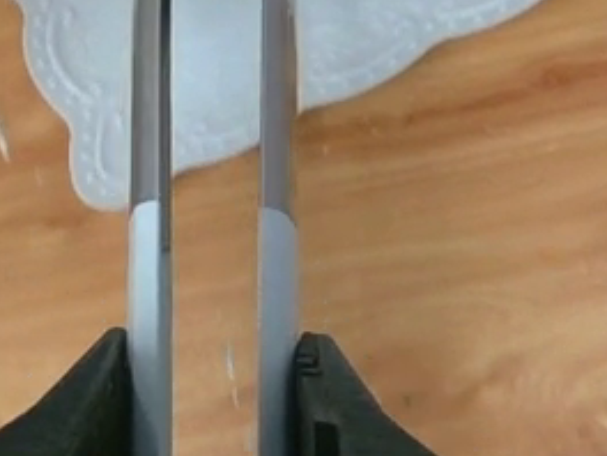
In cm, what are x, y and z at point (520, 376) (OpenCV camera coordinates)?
(7.9, 5.4, 36.6)

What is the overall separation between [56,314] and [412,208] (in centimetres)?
15.5

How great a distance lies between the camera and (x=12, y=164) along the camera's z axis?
0.421 m

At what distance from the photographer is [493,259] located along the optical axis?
371 millimetres

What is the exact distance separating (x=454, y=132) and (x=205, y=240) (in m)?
0.107

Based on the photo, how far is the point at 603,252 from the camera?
362 millimetres

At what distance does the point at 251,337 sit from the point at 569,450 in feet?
0.411

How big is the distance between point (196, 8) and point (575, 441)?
222 millimetres

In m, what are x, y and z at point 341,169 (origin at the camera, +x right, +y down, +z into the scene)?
(0.014, -0.023, 0.387)

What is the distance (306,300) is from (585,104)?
0.416ft

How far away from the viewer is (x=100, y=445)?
104 millimetres

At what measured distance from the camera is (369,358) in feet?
1.242

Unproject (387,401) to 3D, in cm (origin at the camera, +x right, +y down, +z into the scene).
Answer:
(3.1, 6.6, 37.6)

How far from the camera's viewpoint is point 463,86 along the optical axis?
1.242 ft

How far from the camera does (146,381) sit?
0.434ft

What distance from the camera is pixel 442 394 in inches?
14.63

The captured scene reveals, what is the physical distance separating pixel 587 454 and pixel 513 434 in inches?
1.04

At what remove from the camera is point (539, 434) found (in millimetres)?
362
